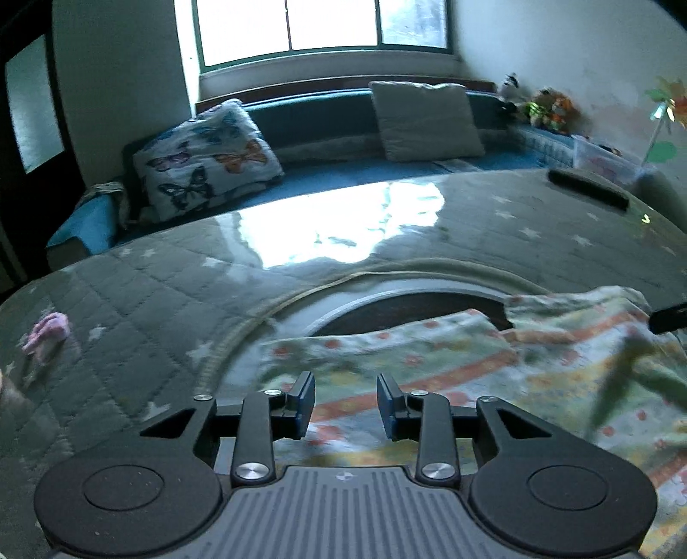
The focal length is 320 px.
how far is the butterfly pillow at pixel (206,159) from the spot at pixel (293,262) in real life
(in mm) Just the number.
1242
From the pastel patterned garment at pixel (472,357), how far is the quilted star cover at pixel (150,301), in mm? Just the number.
279
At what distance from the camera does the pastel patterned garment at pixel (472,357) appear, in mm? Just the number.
192
